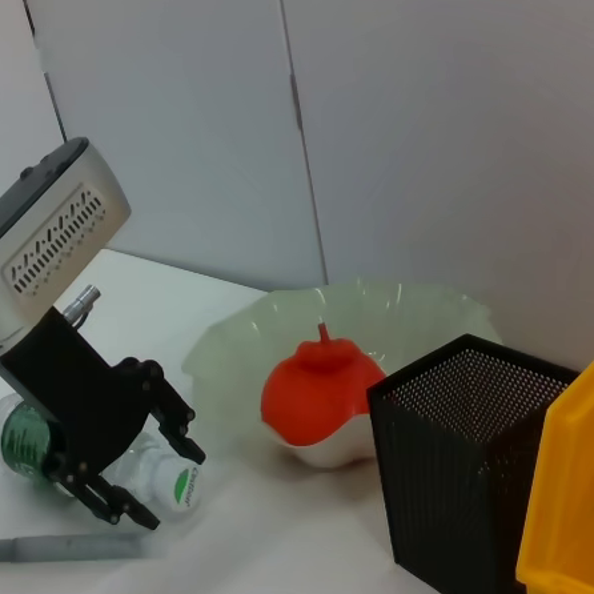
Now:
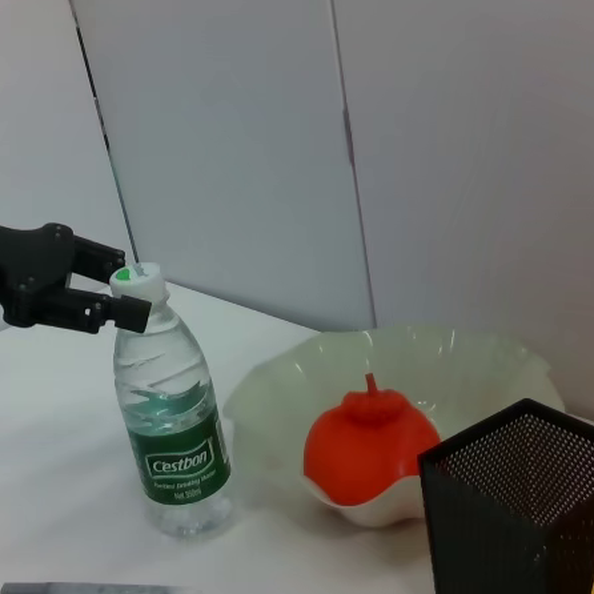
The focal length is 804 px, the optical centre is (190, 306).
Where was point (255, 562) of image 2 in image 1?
[217, 507]
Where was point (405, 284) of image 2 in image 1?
[353, 241]
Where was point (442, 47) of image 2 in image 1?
[381, 6]
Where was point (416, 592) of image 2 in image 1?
[370, 524]
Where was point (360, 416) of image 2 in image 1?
[314, 363]
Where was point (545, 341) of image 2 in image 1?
[485, 289]
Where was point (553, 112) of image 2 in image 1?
[487, 66]
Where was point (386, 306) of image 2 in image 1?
[336, 265]
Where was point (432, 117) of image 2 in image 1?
[373, 76]
